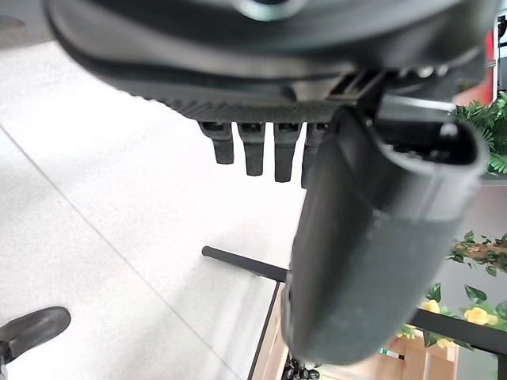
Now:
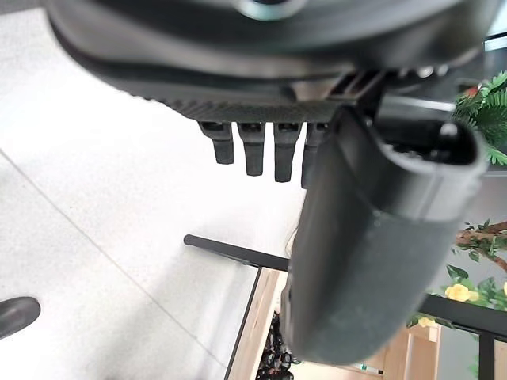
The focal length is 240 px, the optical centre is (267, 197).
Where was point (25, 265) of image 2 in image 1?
[58, 276]
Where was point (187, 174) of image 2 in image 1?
[206, 188]
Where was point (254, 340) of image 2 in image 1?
[275, 354]
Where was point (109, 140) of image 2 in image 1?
[136, 158]
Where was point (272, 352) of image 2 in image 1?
[291, 368]
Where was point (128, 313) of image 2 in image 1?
[149, 322]
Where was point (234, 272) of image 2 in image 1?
[249, 284]
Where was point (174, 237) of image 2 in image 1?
[193, 248]
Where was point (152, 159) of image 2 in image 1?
[174, 174]
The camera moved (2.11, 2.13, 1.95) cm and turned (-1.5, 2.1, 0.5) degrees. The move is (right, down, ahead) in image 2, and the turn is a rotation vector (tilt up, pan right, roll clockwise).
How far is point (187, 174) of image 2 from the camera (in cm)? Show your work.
Same point in image 1: (206, 188)
Lens distortion: small
Corrected for the turn = (206, 188) rotated by (1.5, -2.1, -0.5) degrees = (196, 182)
Disparity in x = 196 - 187 = 9 px, too small to triangulate
Depth ≈ 70.8 cm
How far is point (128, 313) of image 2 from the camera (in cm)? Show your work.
Same point in image 1: (149, 322)
Lens distortion: small
Corrected for the turn = (149, 322) rotated by (1.5, -2.1, -0.5) degrees = (141, 317)
Disparity in x = 141 - 128 = 13 px
Pixels from centre = 141 - 267 = -126 px
Depth = (focal length · move right - pixels from centre · move ahead) / disparity = (240 · 2.11 - (-126) · 1.95) / 13 = (506.4 - (-245.7)) / 13 = 752.1 / 13 = 57.9 cm
